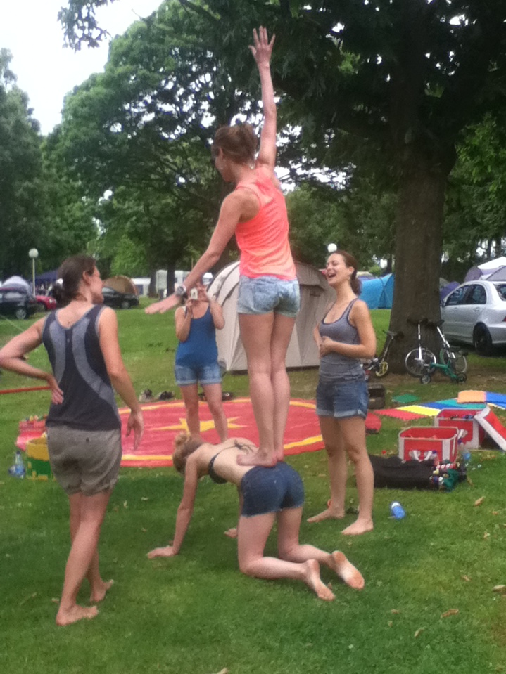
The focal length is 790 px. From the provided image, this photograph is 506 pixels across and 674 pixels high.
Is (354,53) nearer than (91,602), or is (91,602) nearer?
(91,602)

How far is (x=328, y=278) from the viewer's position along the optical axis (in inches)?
203

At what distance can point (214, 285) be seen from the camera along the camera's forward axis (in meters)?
15.1

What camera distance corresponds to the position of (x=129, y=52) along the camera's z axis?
99.6 feet

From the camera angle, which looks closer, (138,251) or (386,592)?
(386,592)

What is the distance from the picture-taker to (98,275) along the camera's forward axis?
3.97 metres

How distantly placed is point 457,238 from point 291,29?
27.3 meters

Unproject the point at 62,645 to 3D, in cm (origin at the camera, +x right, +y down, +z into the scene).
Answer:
(-89, 144, 368)

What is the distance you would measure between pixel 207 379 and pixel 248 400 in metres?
5.05

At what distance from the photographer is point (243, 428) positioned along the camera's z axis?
368 inches

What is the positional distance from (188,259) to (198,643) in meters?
53.2

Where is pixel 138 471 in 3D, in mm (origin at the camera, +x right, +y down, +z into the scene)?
(-1059, 1248, 7294)

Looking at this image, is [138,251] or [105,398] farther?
[138,251]

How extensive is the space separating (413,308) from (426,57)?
405cm

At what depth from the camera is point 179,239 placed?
144 ft

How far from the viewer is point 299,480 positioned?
4481mm

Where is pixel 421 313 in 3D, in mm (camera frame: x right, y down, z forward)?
(2810, -388, 13194)

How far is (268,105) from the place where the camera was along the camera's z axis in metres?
4.76

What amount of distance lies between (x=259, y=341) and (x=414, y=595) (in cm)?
159

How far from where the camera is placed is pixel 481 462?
700 centimetres

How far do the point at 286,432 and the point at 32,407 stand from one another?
4.54 meters

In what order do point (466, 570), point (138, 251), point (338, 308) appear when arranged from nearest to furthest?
1. point (466, 570)
2. point (338, 308)
3. point (138, 251)

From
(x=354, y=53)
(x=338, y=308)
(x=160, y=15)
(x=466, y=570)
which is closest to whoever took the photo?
(x=466, y=570)
